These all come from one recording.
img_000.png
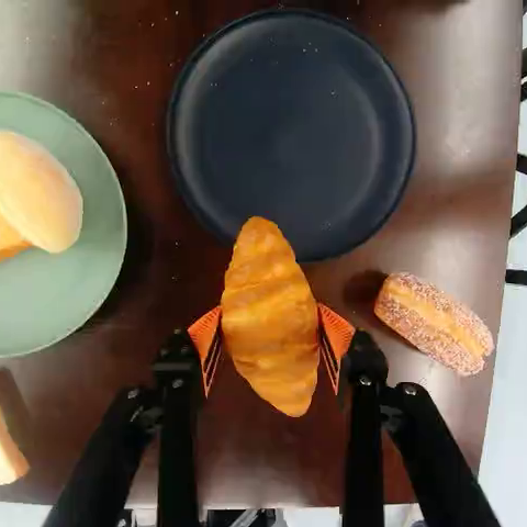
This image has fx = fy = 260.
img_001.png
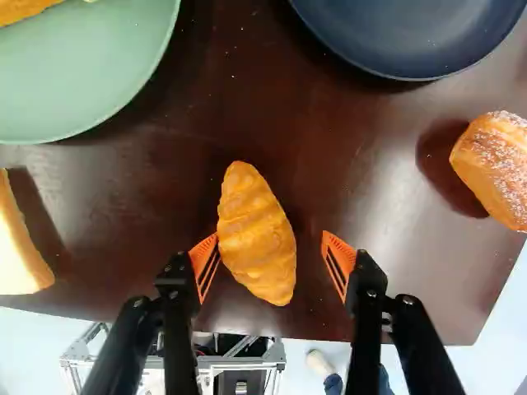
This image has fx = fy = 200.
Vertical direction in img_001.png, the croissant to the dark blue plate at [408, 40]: up.
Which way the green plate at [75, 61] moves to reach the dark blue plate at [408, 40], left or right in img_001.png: right.
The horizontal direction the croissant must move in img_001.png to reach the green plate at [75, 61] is left.
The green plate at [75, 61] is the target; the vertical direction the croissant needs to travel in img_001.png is up.
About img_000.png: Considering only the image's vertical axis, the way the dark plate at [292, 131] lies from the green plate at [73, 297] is up.
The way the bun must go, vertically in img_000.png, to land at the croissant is down.
